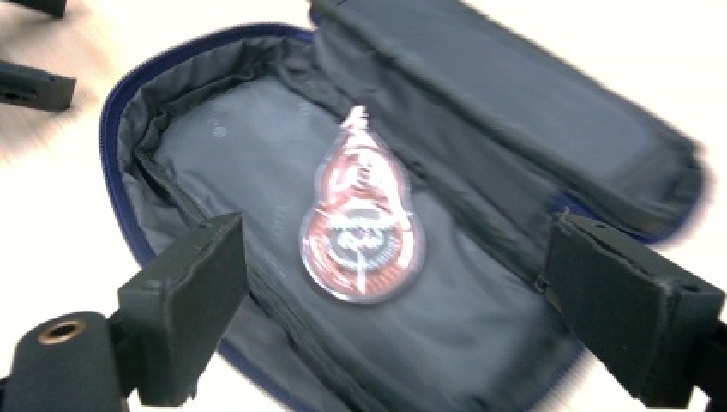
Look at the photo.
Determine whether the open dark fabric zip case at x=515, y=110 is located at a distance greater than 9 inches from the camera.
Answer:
No.
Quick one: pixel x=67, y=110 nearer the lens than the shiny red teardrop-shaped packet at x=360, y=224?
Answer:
No.
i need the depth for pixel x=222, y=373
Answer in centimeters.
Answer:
Roughly 15.9 centimeters.
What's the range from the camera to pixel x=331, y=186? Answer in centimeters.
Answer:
The depth is 18.2 centimeters.
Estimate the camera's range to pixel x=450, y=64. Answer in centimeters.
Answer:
Approximately 17.8 centimeters.
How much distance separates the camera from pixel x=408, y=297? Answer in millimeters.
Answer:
167 millimeters or so.
